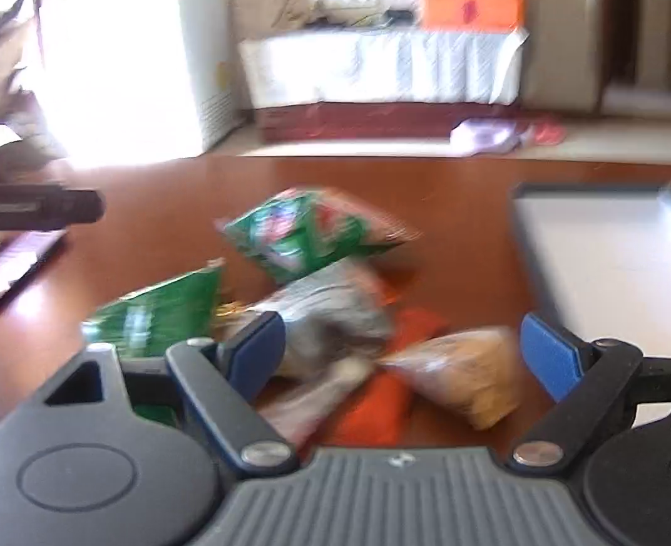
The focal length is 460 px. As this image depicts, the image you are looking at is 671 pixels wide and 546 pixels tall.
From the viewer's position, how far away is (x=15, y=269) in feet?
1.423

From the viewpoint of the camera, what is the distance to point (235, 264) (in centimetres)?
41.8

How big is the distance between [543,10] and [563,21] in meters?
0.116

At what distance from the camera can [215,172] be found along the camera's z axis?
0.615 meters

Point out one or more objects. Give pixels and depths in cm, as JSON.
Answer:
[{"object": "orange packet", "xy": [389, 404], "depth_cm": 26.8}, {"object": "grey packet", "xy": [333, 315], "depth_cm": 29.9}, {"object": "grey box", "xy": [646, 259], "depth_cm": 33.2}, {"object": "tan packet", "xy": [472, 373], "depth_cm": 23.7}]

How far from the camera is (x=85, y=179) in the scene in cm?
67.4

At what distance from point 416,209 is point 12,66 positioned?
4.234 ft

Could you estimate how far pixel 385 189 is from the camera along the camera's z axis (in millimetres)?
516

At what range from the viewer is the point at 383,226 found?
1.283 feet

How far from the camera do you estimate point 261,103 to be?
2.039 m

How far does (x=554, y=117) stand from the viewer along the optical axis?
6.794 ft

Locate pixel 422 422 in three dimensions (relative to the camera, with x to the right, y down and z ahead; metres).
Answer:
(0.047, 0.087, 0.257)

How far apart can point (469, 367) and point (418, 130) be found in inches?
73.60

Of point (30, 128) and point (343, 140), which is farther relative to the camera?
point (343, 140)

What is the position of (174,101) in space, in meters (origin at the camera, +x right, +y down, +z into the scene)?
(-0.728, -0.717, 1.866)

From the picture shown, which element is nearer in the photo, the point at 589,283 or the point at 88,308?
the point at 589,283

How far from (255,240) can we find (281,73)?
1787mm
